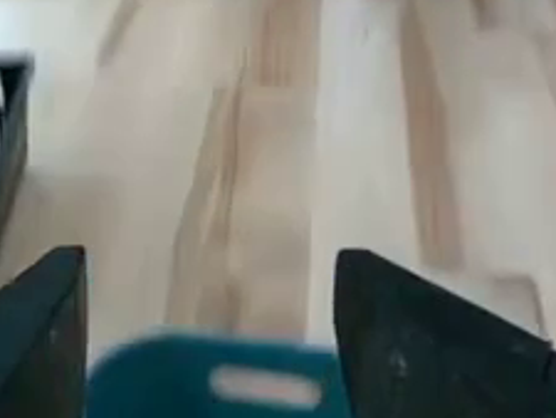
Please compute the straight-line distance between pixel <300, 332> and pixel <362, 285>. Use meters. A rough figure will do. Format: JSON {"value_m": 0.22}
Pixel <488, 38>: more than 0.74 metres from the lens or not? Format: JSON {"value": false}
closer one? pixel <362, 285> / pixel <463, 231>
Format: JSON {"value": "pixel <362, 285>"}
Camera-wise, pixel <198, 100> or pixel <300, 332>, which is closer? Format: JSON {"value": "pixel <300, 332>"}
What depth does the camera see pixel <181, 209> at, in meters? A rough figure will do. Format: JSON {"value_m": 0.37}
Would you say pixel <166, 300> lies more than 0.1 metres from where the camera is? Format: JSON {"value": true}
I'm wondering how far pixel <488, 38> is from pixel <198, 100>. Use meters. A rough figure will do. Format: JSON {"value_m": 0.16}
